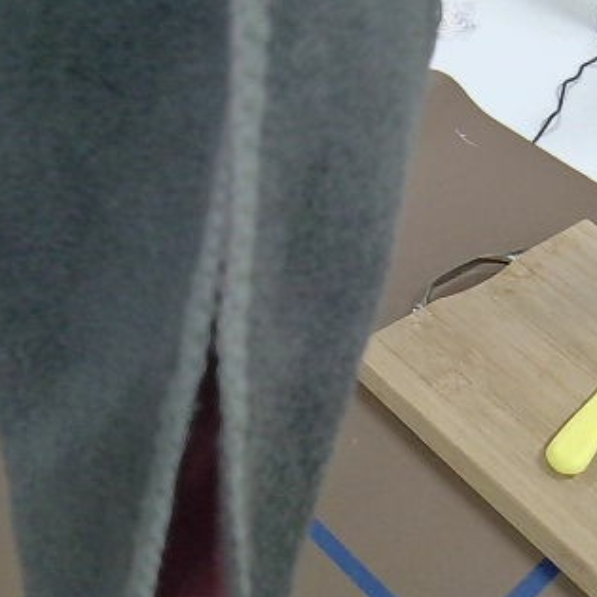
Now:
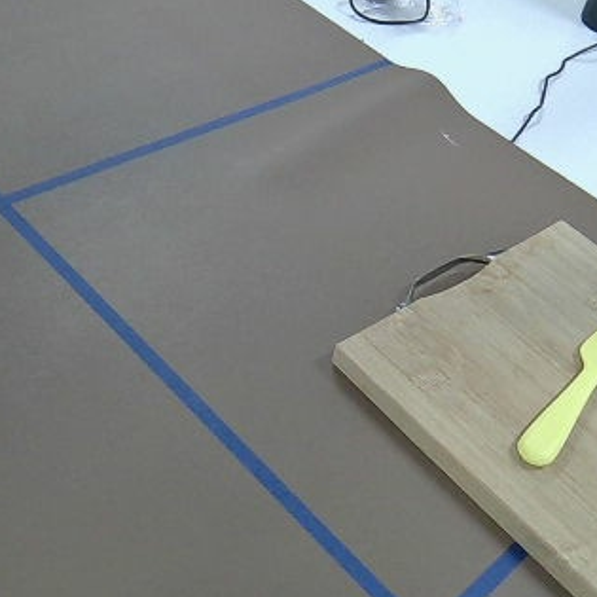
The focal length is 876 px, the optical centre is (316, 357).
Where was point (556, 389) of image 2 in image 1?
[585, 393]
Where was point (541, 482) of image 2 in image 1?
[572, 492]
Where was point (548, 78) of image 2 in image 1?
[566, 83]
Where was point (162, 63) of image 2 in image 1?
hidden
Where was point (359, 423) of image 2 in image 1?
[374, 430]
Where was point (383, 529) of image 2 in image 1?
[402, 544]
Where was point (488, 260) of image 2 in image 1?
[508, 260]
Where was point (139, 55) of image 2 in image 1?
hidden
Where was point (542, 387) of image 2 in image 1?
[571, 391]
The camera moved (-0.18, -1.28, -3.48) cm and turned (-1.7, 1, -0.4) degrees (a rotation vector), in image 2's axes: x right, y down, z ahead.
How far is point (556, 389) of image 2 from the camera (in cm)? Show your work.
In image 1: (585, 393)
Lens distortion: small
Without the rotation = (585, 393) rotated by (1.7, -1, 0.4) degrees = (568, 369)
Shift in y = 369 − 389 = -20 px
Pixels from centre = 369 − 357 = 12 px
Depth = (focal length × move down − pixels from centre × move ahead) ÷ shift = (876 × (-1.28) − 12 × (-3.48)) ÷ (-20) = (-1121.28 − (-41.76)) ÷ (-20) = -1079.52 ÷ (-20) = 54.0 cm
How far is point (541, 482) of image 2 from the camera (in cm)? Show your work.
In image 1: (572, 492)
Lens distortion: small
Without the rotation = (572, 492) rotated by (1.7, -1, 0.4) degrees = (554, 467)
Shift in y = 467 − 482 = -15 px
Pixels from centre = 467 − 357 = 110 px
Depth = (focal length × move down − pixels from centre × move ahead) ÷ shift = (876 × (-1.28) − 110 × (-3.48)) ÷ (-15) = (-1121.28 − (-382.8)) ÷ (-15) = -738.48 ÷ (-15) = 49.2 cm
